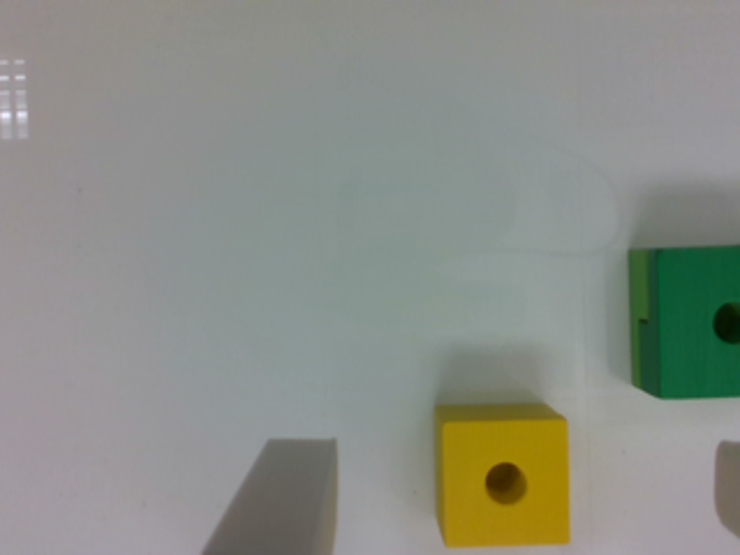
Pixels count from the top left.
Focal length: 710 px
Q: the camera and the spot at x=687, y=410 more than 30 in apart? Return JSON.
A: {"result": false}
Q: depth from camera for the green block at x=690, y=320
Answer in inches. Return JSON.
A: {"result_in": 10.4}
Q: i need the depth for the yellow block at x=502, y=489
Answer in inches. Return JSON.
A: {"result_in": 10.8}
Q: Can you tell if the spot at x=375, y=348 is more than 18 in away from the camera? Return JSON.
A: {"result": false}
